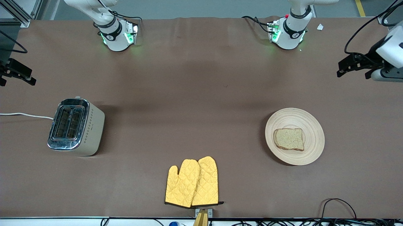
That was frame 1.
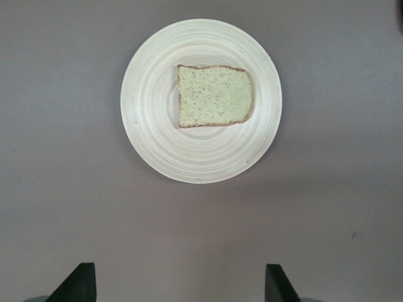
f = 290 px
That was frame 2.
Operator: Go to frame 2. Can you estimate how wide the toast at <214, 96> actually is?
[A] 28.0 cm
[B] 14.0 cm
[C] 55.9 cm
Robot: B
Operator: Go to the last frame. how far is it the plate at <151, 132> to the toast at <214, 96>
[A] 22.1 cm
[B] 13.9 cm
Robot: B
